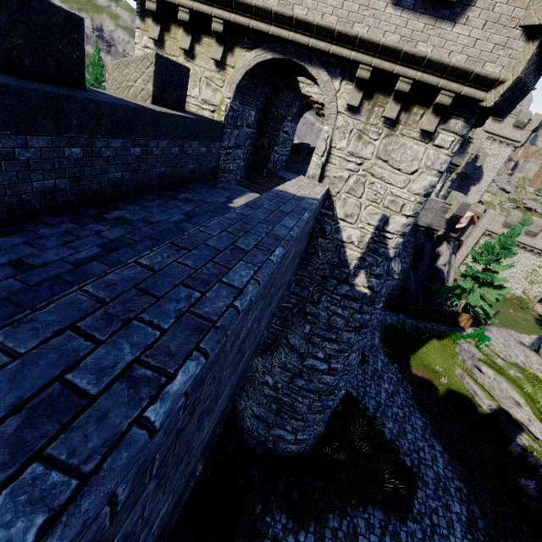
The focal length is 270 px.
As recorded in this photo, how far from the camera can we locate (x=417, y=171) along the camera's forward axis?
7.40 m

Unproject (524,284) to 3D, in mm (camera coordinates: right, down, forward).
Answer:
(38520, 2122, 41156)

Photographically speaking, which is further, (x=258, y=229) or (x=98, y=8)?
(x=98, y=8)

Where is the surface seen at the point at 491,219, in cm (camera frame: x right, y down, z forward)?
(3139, -729, 3856)

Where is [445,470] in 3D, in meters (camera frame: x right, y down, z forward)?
(8.71, 9.99, 13.57)

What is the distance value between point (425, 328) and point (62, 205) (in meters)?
26.6

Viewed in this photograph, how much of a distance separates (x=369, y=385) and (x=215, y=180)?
601 inches

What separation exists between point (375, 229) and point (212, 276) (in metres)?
7.25

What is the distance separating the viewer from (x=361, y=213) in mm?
8242

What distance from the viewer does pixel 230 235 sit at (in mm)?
2969

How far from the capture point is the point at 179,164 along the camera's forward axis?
6.84 metres

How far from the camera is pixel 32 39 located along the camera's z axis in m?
3.64

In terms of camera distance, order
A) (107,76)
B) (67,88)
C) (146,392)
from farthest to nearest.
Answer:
(107,76) > (67,88) > (146,392)

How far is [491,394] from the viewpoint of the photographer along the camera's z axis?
59.1 feet

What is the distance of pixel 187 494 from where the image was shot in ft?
9.85

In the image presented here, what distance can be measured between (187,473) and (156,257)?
88.9 inches

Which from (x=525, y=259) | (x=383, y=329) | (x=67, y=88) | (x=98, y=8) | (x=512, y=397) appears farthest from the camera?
(x=98, y=8)

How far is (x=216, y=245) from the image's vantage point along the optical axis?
268 centimetres

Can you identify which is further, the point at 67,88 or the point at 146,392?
the point at 67,88

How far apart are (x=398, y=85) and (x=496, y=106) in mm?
2200

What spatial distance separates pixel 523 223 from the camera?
72.0 ft

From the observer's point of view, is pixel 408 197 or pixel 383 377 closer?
pixel 408 197

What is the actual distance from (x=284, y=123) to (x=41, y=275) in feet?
48.4
